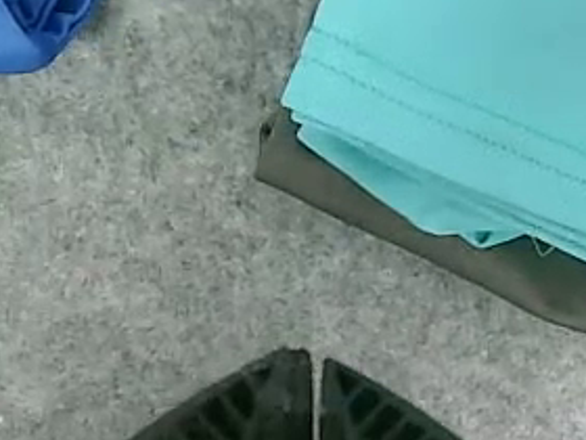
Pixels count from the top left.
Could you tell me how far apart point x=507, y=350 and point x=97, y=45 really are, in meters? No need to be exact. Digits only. 0.15
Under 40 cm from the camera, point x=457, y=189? yes
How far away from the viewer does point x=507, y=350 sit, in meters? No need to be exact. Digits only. 0.28
